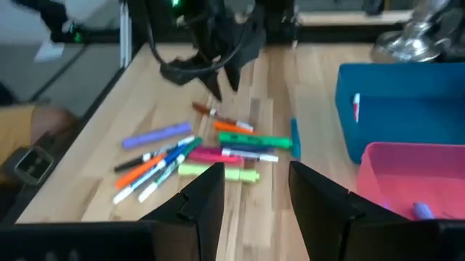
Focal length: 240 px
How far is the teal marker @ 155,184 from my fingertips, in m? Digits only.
0.281
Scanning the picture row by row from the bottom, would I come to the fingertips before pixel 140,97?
yes
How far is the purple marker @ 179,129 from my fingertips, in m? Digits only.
0.328
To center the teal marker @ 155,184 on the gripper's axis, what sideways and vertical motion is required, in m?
left: 0.132; down: 0.143
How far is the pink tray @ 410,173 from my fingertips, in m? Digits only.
0.332
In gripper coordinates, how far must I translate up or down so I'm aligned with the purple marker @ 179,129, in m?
down: 0.089
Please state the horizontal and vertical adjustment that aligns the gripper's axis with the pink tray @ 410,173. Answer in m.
right: 0.239; down: 0.121
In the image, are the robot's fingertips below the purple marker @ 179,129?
yes
